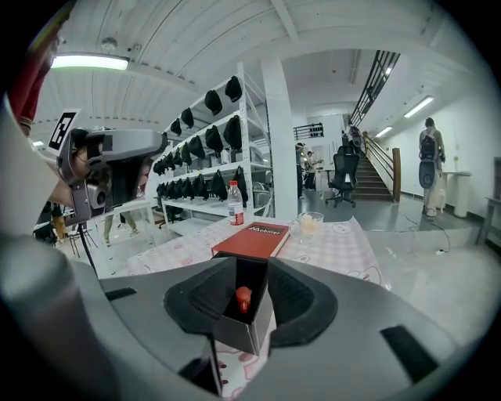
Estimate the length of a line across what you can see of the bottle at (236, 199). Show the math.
Physical size ≈ 19.5 cm
Edge pixels: (236, 180), (236, 225)
Size in the image = 225 - 180 = 45 px
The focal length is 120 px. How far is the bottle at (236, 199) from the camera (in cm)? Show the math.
Distance = focal length × physical size / size in the image = 120 × 19.5 / 45 = 52.0 cm
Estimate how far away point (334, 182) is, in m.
2.024
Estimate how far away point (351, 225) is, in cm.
43.8
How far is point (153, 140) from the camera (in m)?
0.110
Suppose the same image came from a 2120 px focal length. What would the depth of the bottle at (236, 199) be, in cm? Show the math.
Distance = focal length × physical size / size in the image = 2120 × 19.5 / 45 = 918.7 cm
